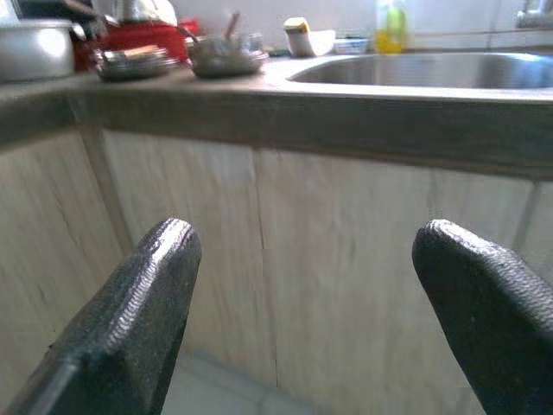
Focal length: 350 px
**How much distance separates the camera from point column 272, row 233? Report lengths in inches. Answer in JSON.**
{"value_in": 25.5}

**Q: distance between point column 472, row 200 and point column 184, row 181? Report lengths in inches. Answer in JSON.**
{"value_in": 19.9}

**Give the depth of point column 437, row 77 relative to the camera. Report lengths in inches. Answer in JSON.**
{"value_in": 32.4}

**Find which of point column 242, row 379 and point column 44, row 286 lies farther from the camera. Answer in JSON.**
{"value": "point column 242, row 379"}

**Kindly provide the distance between point column 272, row 233 and point column 437, row 77. Report lengths in inches. Answer in JSON.**
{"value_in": 21.6}

**distance camera point column 25, row 266
Report lengths in inches. Answer in JSON.**
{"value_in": 27.8}

